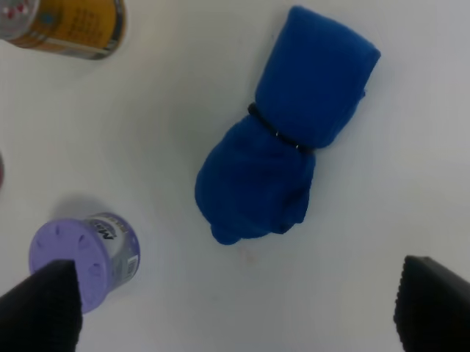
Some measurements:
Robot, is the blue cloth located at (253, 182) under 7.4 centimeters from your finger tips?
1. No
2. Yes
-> 1. No
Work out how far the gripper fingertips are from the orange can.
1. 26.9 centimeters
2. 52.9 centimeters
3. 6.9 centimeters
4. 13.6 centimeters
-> 1. 26.9 centimeters
